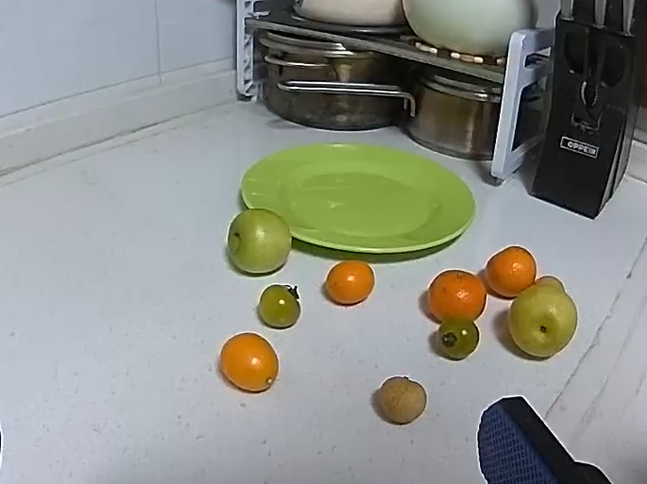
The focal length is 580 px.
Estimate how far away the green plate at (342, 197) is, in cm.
54.5
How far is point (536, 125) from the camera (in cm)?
64.6
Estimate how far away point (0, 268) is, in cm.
46.2
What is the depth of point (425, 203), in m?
0.54
